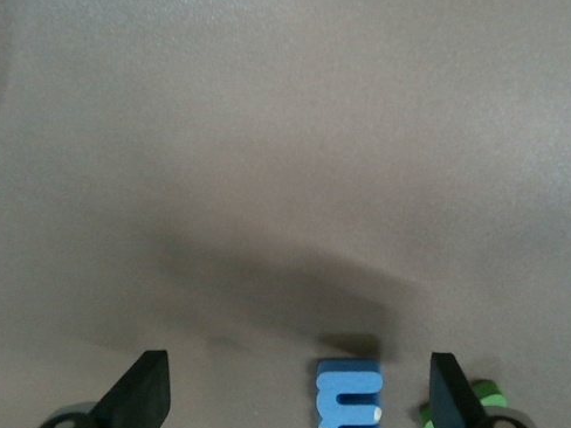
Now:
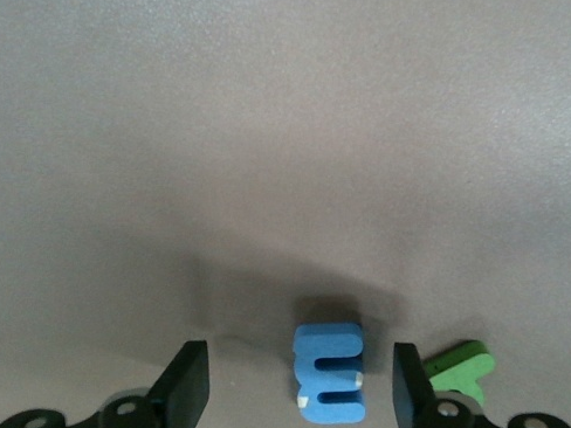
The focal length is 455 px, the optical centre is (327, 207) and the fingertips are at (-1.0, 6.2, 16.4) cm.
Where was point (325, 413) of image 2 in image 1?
out of view
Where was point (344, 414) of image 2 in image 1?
out of view
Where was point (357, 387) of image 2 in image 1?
[375, 421]
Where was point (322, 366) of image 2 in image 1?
[343, 400]
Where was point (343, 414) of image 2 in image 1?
out of view
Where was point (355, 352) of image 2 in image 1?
[374, 389]
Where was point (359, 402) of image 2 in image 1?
out of view
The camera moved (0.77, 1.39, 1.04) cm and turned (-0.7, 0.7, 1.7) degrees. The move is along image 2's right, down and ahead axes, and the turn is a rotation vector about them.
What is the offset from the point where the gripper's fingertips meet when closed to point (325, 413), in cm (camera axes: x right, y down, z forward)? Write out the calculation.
In image 1: out of view, so can't triangulate
Depth ≈ 16.1 cm
Right of the camera = (x - centre x) * depth / focal length = (325 - 327) * 16.1 / 455 = -0.1 cm
Down from the camera = (y - centre y) * depth / focal length = (413 - 207) * 16.1 / 455 = 7.3 cm
Offset = (right, down, depth) - fingertips = (-0.1, 7.3, 16.1) - (-1.0, 6.2, 16.4) = (0.9, 1.1, -0.3) cm
Is that point where the fingertips would close? maybe
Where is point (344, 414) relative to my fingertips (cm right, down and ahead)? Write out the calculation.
In image 1: out of view, so can't triangulate
Depth ≈ 16.1 cm
Right of the camera = (x - centre x) * depth / focal length = (344 - 327) * 16.1 / 455 = 0.6 cm
Down from the camera = (y - centre y) * depth / focal length = (414 - 207) * 16.1 / 455 = 7.3 cm
Offset = (right, down, depth) - fingertips = (0.6, 7.3, 16.1) - (-1.0, 6.2, 16.4) = (1.6, 1.1, -0.3) cm
Is that point where the fingertips would close? maybe
